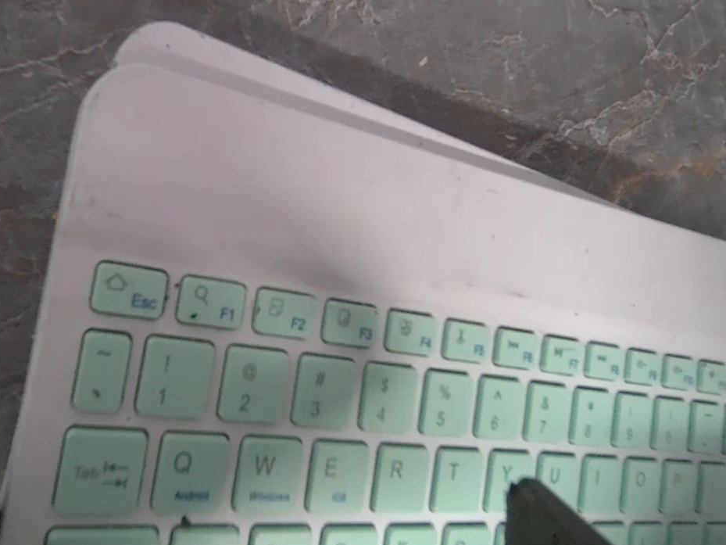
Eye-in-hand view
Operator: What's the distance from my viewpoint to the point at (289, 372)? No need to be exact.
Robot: Roughly 109 mm from the viewpoint.
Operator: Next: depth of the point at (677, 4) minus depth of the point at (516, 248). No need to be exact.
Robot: About 105 mm further away.
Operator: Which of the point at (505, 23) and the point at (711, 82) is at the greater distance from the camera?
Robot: The point at (711, 82), by depth.
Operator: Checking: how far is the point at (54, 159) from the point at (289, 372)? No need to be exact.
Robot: approx 76 mm
